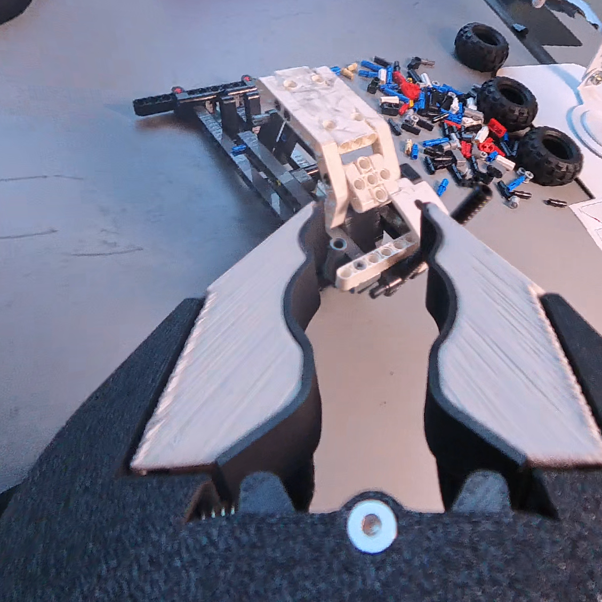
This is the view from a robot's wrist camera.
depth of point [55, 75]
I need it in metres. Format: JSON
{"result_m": 0.29}
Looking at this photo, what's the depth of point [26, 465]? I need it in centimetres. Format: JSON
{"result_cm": 20}
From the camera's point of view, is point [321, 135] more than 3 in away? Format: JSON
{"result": true}
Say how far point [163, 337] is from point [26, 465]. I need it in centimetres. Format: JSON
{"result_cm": 14}
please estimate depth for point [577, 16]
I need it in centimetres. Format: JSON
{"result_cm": 50}
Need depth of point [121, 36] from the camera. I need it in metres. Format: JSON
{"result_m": 0.31}
